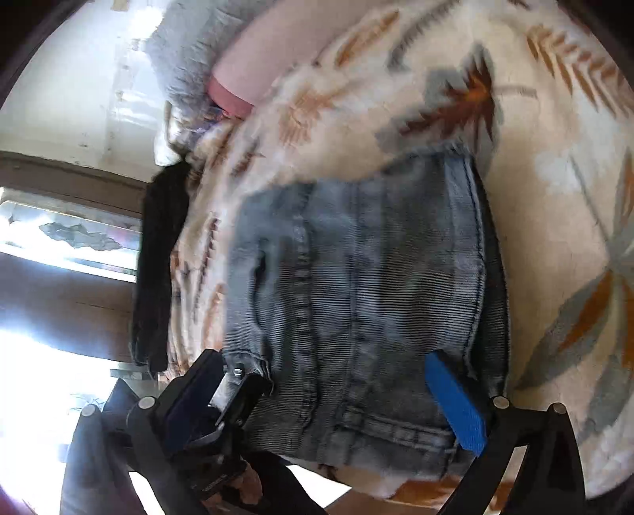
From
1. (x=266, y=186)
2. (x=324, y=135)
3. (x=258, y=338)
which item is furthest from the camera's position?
(x=266, y=186)

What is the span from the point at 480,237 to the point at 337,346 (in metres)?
0.094

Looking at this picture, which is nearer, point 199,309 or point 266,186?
point 266,186

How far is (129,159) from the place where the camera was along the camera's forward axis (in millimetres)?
931

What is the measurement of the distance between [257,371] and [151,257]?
2.116 feet

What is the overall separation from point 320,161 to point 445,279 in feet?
0.628

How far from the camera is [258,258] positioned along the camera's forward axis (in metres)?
0.176

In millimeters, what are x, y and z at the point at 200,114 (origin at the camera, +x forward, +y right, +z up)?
(556, -369, 502)

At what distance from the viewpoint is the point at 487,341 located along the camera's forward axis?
9.1 cm

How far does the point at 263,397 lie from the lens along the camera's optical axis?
0.153 metres

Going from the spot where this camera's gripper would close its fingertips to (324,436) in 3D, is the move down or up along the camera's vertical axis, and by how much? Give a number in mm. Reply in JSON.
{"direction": "down", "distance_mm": 57}

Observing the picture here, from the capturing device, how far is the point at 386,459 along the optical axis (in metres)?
0.097

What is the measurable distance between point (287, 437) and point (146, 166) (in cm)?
154.1

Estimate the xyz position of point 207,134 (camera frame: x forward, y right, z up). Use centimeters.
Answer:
(60.8, -35.8, 45.0)

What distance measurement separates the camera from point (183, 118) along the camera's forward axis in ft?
1.796

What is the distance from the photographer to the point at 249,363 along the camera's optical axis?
17.2 centimetres

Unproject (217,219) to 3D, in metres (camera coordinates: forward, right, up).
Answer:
(0.438, -0.202, 0.115)

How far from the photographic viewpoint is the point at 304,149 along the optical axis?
0.867 ft

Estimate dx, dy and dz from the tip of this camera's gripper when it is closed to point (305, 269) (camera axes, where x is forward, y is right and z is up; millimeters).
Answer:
(20, -10, 42)

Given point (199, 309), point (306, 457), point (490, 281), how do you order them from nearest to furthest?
point (490, 281) → point (306, 457) → point (199, 309)

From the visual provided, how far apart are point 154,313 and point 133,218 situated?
81.9 cm

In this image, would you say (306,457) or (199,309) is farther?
(199,309)

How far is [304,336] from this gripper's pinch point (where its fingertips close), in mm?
17

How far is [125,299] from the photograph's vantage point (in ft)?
3.062

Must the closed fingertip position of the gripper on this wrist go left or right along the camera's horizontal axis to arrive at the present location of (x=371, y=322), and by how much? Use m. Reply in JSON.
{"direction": "right", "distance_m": 0.025}

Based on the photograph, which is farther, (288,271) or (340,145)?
(340,145)

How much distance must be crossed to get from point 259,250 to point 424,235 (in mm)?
117
